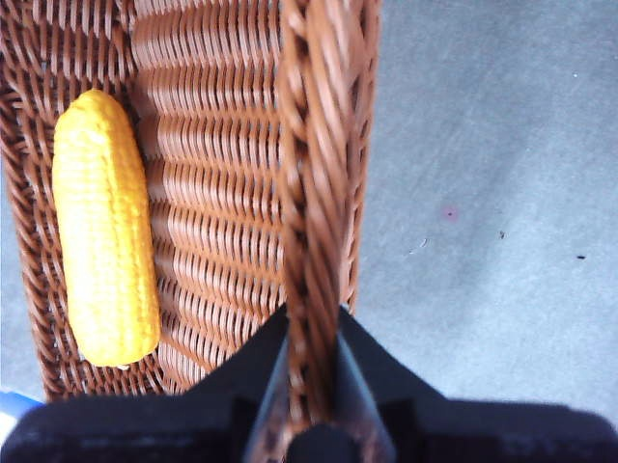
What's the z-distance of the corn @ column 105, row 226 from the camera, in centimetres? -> 21.2 cm
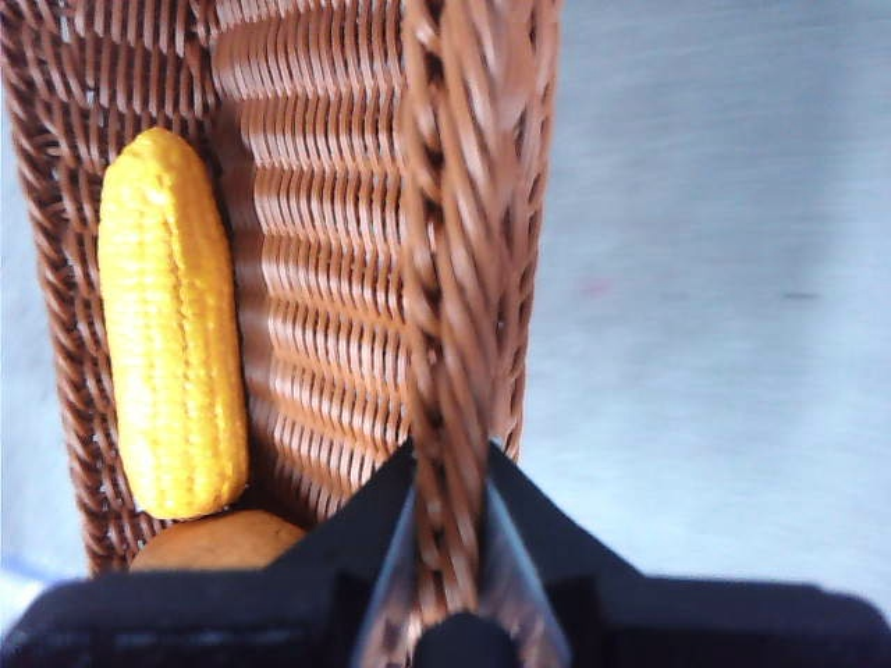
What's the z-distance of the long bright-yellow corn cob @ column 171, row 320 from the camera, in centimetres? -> 21.1 cm
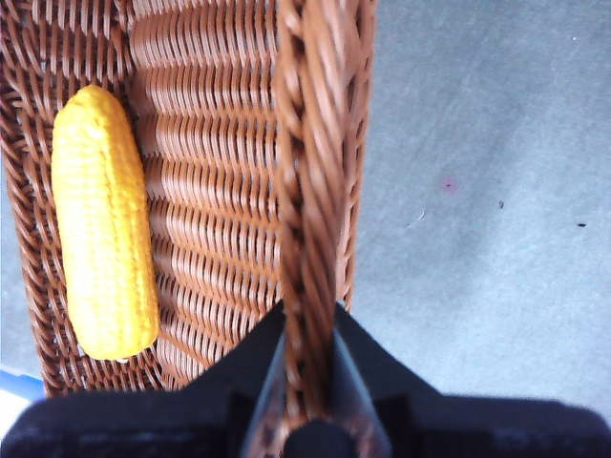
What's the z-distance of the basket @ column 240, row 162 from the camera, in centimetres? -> 18.9 cm
